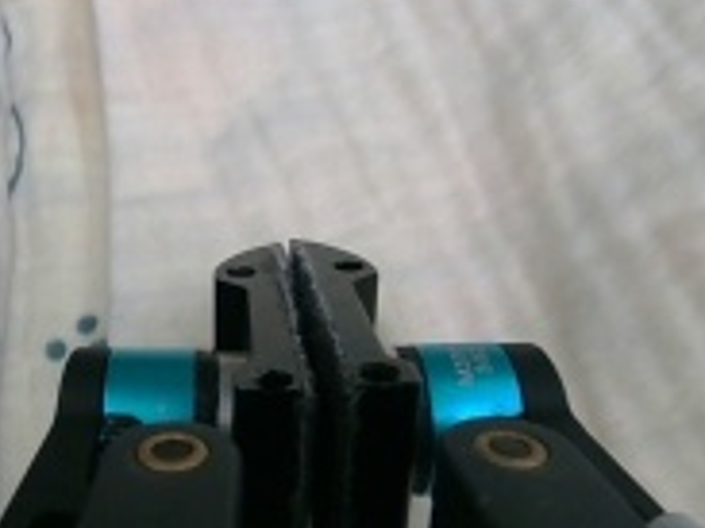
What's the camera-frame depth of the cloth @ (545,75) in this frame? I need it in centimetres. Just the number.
14.8
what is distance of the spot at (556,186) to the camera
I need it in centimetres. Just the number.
13.7
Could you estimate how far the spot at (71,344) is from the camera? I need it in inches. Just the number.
4.7
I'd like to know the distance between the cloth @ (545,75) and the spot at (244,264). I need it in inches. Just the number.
2.7
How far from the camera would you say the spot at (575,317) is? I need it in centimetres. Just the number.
12.6
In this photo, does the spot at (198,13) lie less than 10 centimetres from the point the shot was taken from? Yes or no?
no
